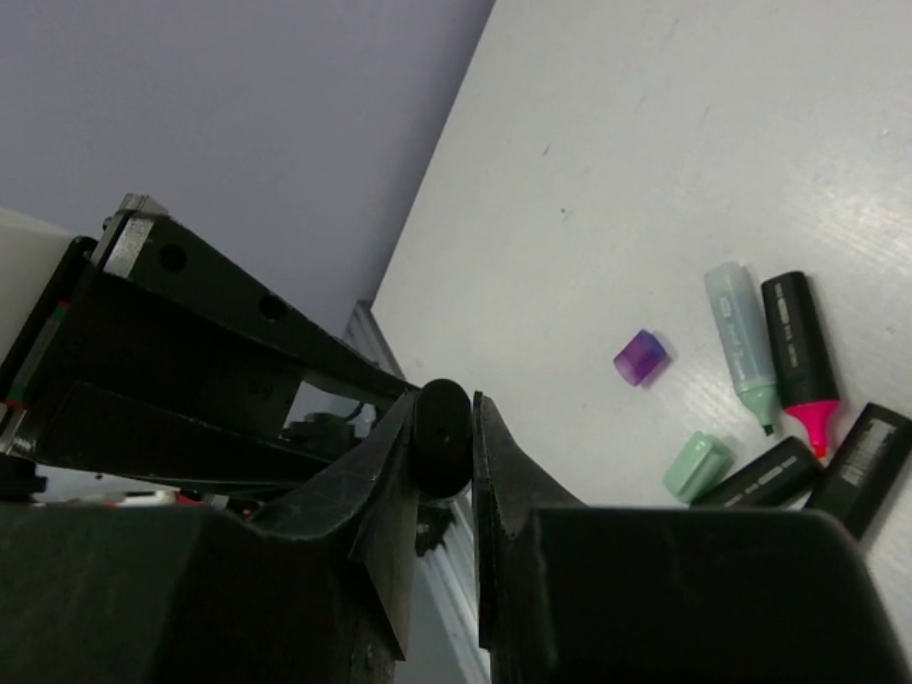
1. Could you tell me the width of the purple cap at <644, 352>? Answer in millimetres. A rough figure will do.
Approx. 33mm
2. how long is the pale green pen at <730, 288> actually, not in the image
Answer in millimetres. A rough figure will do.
Approx. 103mm
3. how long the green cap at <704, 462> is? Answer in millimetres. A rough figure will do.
Approx. 42mm
